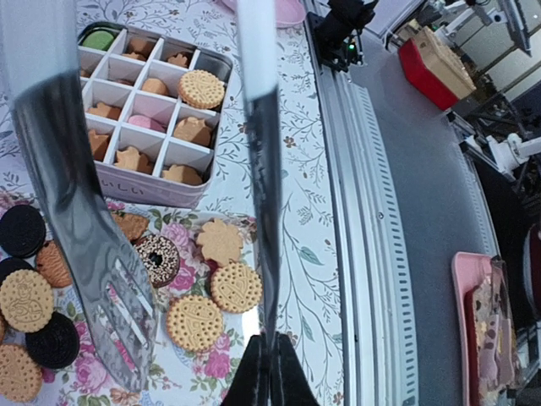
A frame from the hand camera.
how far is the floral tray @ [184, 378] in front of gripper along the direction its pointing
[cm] 5.6 centimeters
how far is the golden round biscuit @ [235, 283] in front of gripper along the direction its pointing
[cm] 12.9 centimeters
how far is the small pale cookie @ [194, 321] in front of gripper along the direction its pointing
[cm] 9.1 centimeters
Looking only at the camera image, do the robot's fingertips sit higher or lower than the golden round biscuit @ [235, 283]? lower
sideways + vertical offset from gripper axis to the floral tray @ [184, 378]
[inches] 2.8 inches left / 5.3 inches down
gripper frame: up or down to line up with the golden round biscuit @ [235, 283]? down
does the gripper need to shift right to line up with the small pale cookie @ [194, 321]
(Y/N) N
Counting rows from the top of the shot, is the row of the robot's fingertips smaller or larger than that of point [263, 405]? smaller
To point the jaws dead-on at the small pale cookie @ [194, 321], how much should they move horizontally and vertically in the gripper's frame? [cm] 6.1 centimeters left / 9.8 centimeters down
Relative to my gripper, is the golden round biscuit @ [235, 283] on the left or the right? left
